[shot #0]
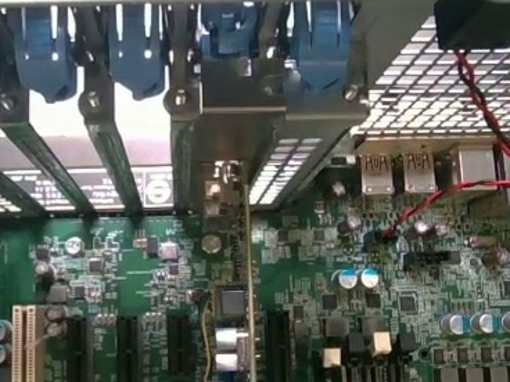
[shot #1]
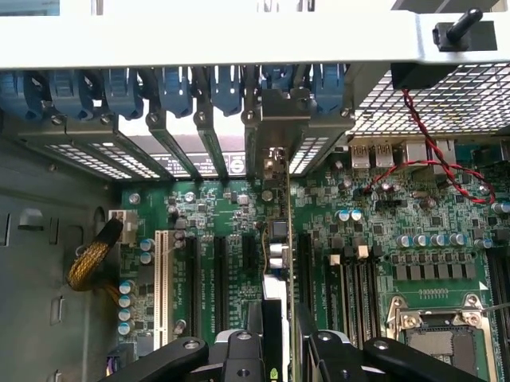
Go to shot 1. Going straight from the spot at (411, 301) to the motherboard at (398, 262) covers 3 cm.
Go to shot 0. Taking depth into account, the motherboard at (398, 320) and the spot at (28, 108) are 18 cm apart.
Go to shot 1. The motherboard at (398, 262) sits 23 cm from the camera.
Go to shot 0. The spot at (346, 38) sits 12 cm from the camera.
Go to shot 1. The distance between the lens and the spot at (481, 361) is 22 cm.
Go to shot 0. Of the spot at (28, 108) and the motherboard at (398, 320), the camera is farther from the motherboard at (398, 320).
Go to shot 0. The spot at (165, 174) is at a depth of 23 cm.
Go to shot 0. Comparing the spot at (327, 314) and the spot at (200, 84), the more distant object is the spot at (327, 314).
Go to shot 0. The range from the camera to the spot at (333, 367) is 21 cm.
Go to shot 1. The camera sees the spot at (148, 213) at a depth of 24 cm.
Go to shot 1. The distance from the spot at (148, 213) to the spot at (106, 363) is 11 cm.
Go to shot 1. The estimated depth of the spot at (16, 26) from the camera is 9 cm.
